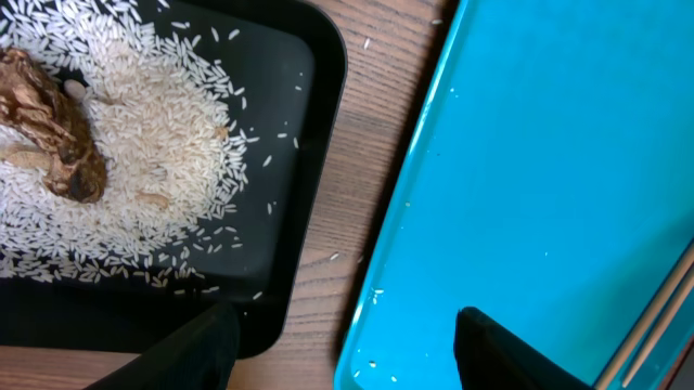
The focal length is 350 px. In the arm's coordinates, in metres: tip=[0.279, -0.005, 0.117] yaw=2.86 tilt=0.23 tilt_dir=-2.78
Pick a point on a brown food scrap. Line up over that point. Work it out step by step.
Brown food scrap: pixel (39, 113)
Spot straight below the gripper: (313, 205)
Offset right in the image ≈ -0.119 m
Offset up in the image ≈ 0.047 m
Image right, in the arm's axes = (cos(yaw), sin(yaw)) = (cos(2.86), sin(2.86)) = (-0.961, 0.278)
Image up, in the arm's axes = (-sin(yaw), cos(yaw)) = (-0.278, -0.961)
Move = offset right × image right + offset up × image up = -0.119 × (-0.961, 0.278) + 0.047 × (-0.278, -0.961) = (0.101, -0.078) m
New position = tip + move = (0.279, -0.005) + (0.101, -0.078) = (0.380, -0.083) m
Length of the move = √(0.101² + (-0.078)²) = 0.128 m
Lined up already (within 0.02 m)? 0.128 ≥ 0.02, so no
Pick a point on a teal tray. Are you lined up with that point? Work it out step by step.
Teal tray: pixel (538, 229)
Spot straight below the gripper: (313, 205)
Offset right in the image ≈ 0.163 m
Offset up in the image ≈ -0.039 m
Image right, in the arm's axes = (cos(yaw), sin(yaw)) = (cos(2.86), sin(2.86)) = (-0.961, 0.278)
Image up, in the arm's axes = (-sin(yaw), cos(yaw)) = (-0.278, -0.961)
Move = offset right × image right + offset up × image up = 0.163 × (-0.961, 0.278) + (-0.039) × (-0.278, -0.961) = (-0.146, 0.083) m
New position = tip + move = (0.279, -0.005) + (-0.146, 0.083) = (0.133, 0.078) m
Length of the move = √((-0.146)² + 0.083²) = 0.168 m
Lined up (within 0.02 m)? 0.168 ≥ 0.02, so no
